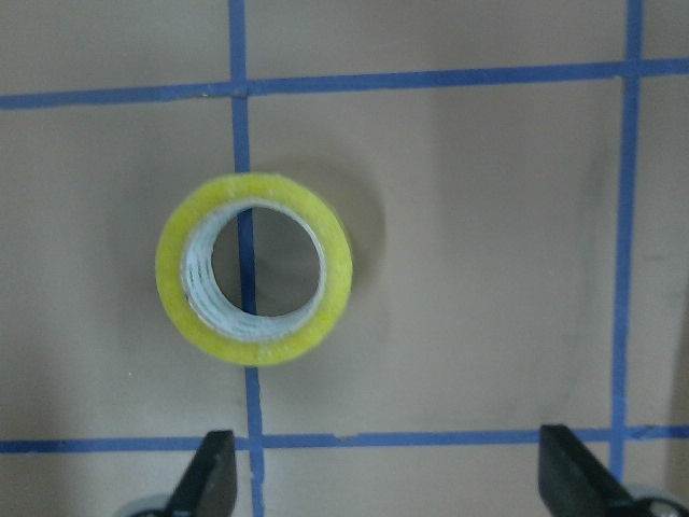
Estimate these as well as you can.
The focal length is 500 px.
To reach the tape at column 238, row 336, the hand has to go left.
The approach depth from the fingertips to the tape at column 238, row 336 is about 5.0 inches.
